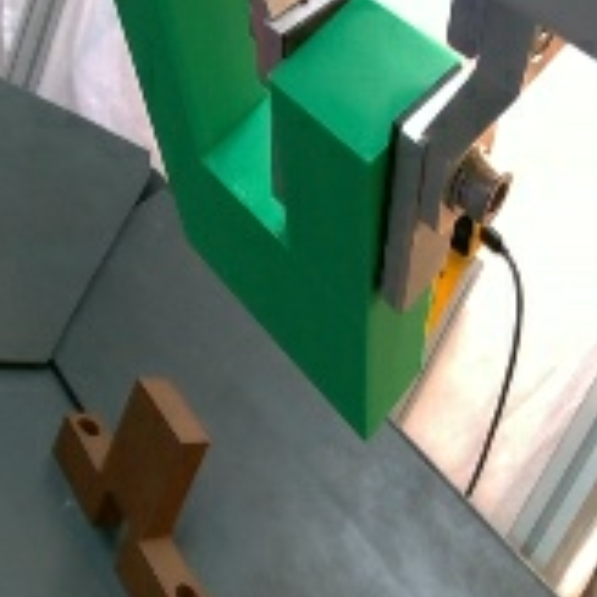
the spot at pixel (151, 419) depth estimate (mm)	422
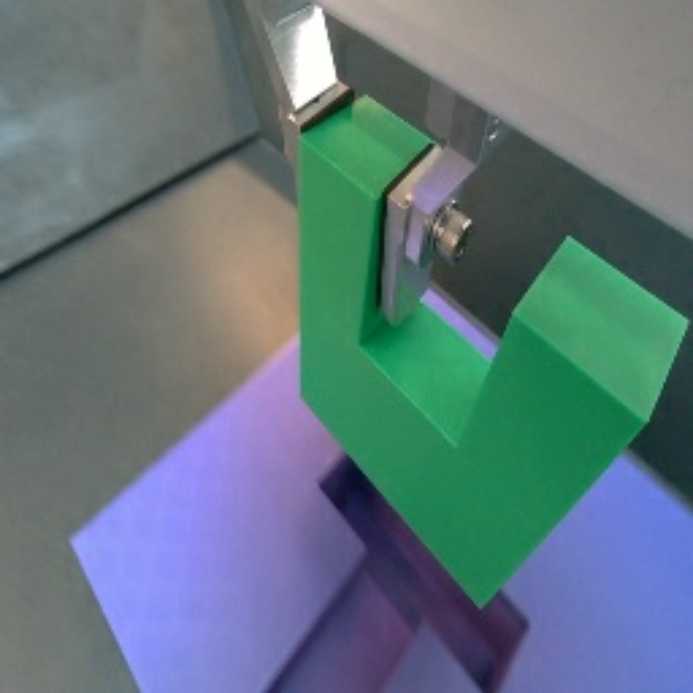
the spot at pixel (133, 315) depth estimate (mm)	333
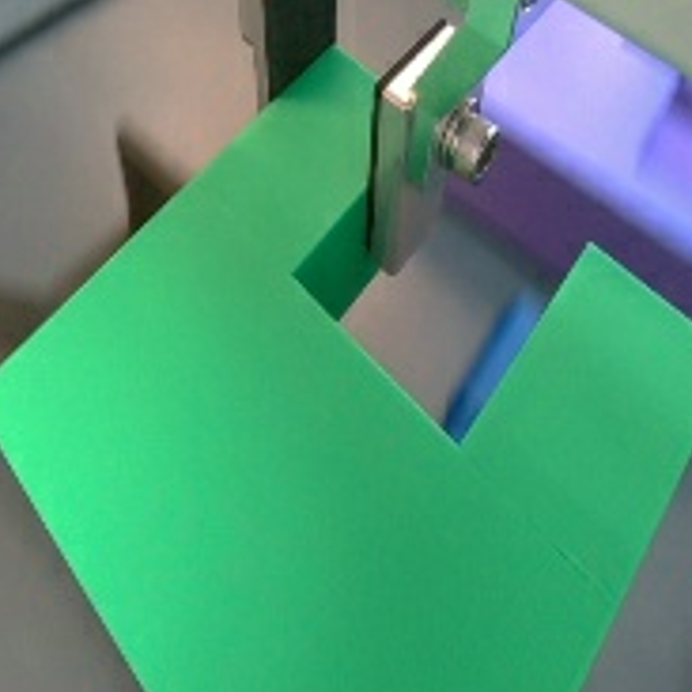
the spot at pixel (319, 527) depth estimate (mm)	106
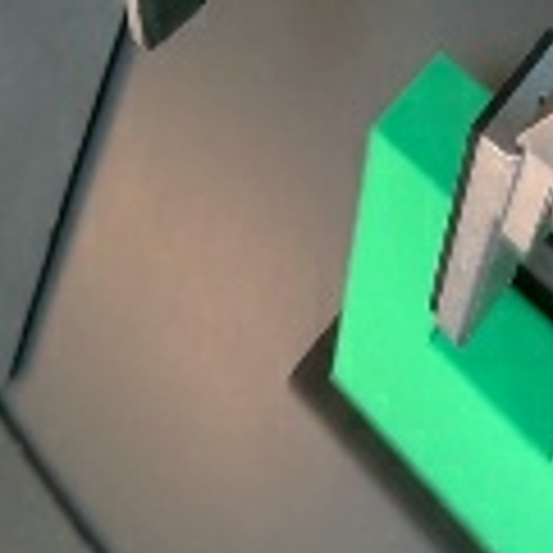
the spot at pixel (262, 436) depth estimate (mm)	315
